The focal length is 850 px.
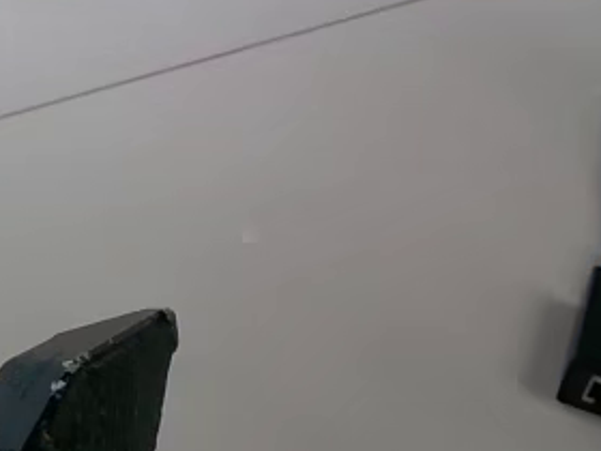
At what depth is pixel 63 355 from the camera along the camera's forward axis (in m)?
0.077

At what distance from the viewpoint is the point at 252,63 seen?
1.069 feet

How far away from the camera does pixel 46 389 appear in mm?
72

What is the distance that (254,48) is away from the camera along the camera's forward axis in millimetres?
334

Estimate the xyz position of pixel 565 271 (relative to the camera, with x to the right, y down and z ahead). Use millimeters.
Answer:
(80, 14, 251)

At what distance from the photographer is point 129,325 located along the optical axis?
0.291ft

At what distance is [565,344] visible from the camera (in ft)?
0.757

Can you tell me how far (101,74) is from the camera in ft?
1.023

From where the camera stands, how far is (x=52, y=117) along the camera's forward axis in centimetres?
29.2

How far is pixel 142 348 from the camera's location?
0.286 ft
